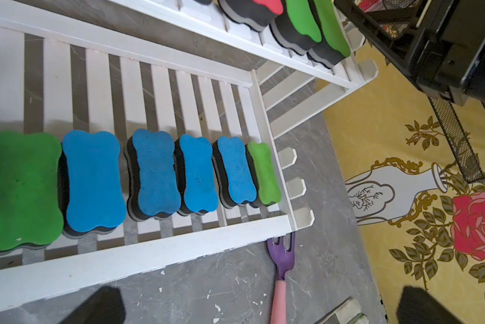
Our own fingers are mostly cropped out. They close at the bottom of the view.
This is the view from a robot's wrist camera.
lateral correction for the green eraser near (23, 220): left
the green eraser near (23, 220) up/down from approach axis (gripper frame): 0.033 m down
